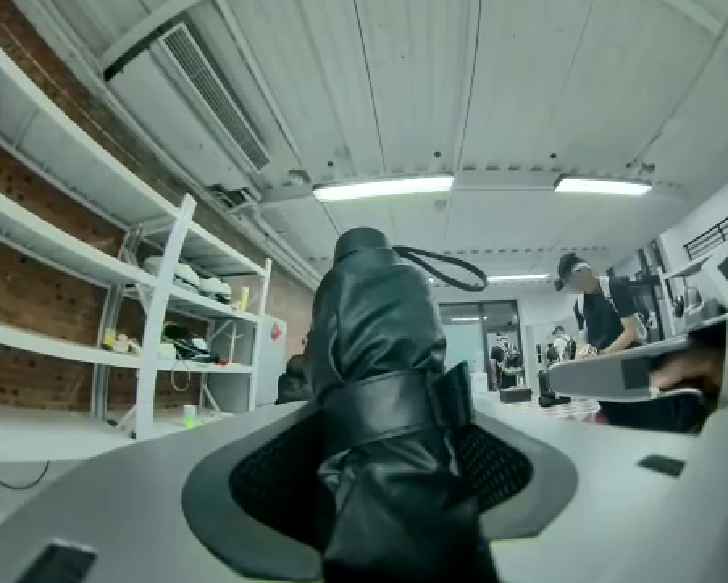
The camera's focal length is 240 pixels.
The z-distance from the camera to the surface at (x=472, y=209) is 2.74 m.
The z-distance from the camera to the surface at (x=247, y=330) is 2.04 m.
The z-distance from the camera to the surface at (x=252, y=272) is 2.08 m.
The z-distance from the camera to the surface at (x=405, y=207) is 2.83 m.
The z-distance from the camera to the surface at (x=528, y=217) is 2.75 m.
